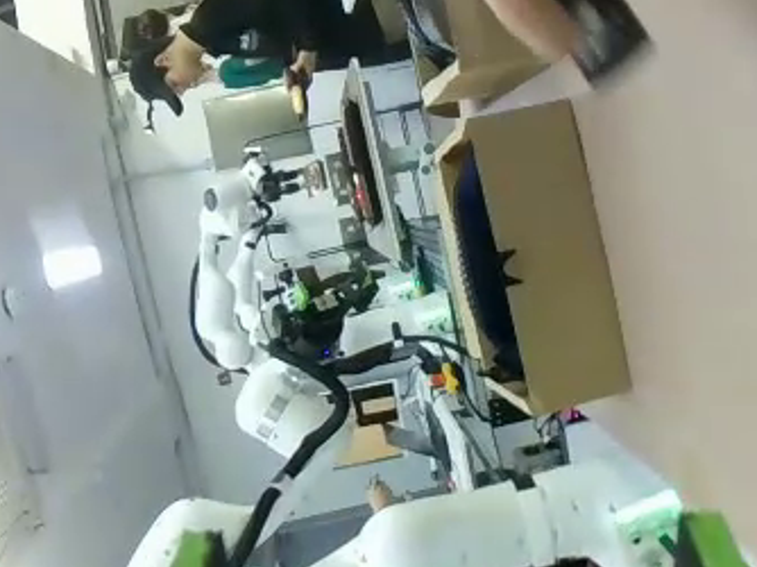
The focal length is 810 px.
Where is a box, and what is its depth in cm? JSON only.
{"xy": [529, 148], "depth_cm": 61.1}
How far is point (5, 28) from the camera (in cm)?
422.7
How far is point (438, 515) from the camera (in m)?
0.901
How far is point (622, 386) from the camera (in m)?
0.639
